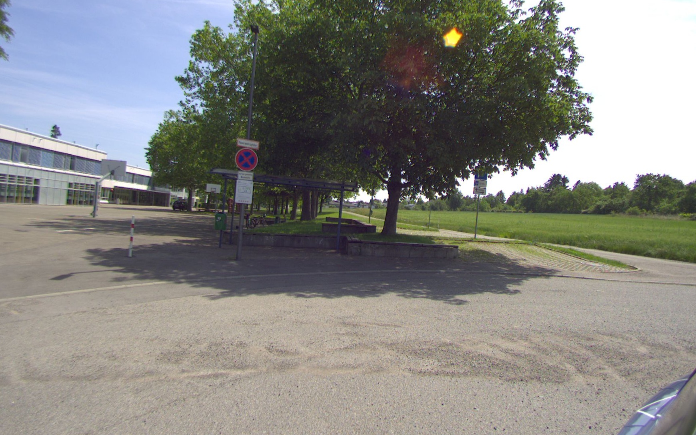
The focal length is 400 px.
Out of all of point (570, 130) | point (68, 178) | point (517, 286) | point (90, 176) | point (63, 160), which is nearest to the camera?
point (517, 286)

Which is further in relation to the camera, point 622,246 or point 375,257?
point 622,246

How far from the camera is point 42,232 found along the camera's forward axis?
45.7 ft

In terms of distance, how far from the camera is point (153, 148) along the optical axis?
168ft

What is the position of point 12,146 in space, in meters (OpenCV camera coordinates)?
(-37.39, -7.61, 42.54)

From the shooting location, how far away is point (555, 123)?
42.1 feet

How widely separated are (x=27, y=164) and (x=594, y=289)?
56.6m

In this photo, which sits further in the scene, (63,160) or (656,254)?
(63,160)

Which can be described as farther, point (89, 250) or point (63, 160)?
point (63, 160)

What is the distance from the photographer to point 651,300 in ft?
25.5

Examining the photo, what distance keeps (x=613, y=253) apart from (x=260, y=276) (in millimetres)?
15747

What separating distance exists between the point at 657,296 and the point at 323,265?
23.7 ft

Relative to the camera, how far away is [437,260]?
12381mm

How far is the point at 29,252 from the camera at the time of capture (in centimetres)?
949

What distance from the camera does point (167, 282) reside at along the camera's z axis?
772 cm

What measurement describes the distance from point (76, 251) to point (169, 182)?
5018 centimetres

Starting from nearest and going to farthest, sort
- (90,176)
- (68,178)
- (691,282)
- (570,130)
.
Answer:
(691,282)
(570,130)
(68,178)
(90,176)

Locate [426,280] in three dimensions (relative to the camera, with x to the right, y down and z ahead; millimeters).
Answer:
(1757, 1378, 9062)

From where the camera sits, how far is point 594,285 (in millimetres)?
9256

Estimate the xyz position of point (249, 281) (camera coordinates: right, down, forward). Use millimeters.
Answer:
(-2091, 1290, 8281)

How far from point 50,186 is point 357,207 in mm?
51119

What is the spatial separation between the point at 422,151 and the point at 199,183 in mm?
52972

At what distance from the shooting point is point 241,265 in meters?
9.93
